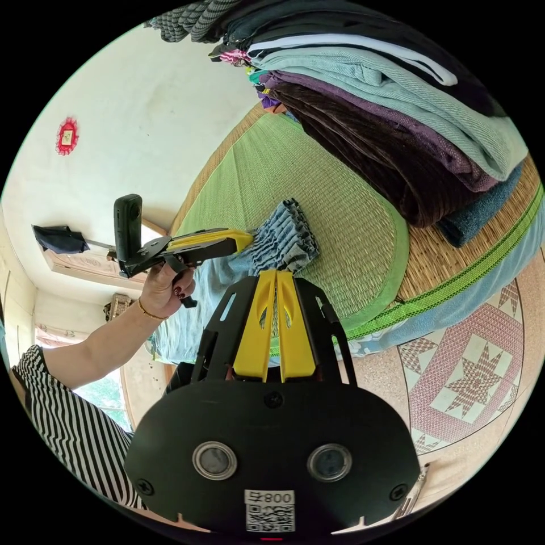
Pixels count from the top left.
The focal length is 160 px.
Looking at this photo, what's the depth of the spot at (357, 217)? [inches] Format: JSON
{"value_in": 5.3}
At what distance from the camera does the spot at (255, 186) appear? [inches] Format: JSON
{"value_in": 10.6}
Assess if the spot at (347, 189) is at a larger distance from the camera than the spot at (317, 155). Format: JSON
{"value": false}
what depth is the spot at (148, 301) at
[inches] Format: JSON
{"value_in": 7.3}
